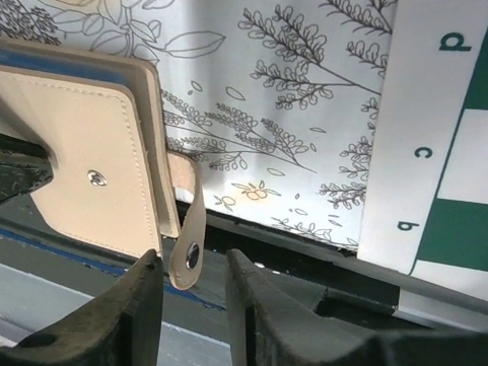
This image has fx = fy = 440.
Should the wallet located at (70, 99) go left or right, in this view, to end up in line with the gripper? Right
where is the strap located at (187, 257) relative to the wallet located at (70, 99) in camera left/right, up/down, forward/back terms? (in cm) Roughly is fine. 4 cm to the right; 6 cm down; 1 cm forward
